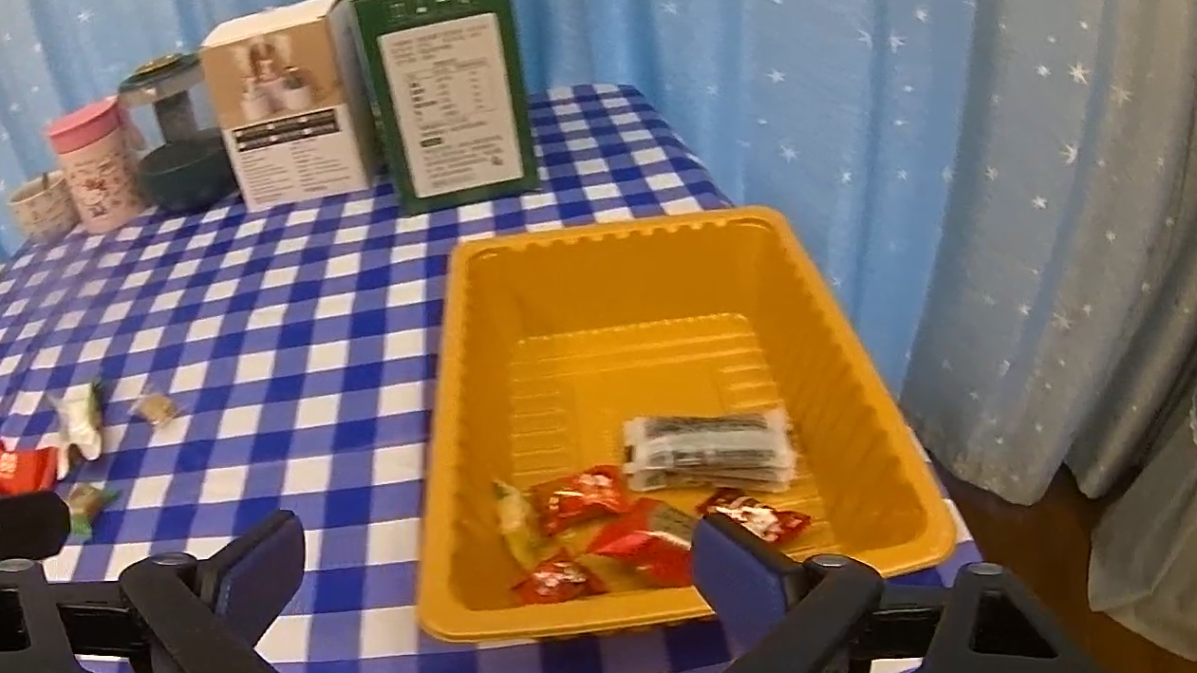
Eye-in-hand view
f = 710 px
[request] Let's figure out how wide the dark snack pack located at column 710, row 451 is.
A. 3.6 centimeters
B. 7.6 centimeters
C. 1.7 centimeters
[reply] A. 3.6 centimeters
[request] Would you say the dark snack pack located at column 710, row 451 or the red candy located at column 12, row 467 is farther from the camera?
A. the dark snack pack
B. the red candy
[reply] B. the red candy
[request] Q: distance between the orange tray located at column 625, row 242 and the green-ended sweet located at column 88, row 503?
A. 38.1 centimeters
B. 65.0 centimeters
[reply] A. 38.1 centimeters
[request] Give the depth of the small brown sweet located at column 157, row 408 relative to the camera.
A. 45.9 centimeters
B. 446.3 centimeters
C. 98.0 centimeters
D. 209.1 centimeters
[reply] A. 45.9 centimeters
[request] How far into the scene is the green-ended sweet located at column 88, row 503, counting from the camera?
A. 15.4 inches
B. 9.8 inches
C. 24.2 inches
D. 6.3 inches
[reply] A. 15.4 inches
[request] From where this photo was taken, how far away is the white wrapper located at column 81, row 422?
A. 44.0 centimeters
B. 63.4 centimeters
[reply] A. 44.0 centimeters
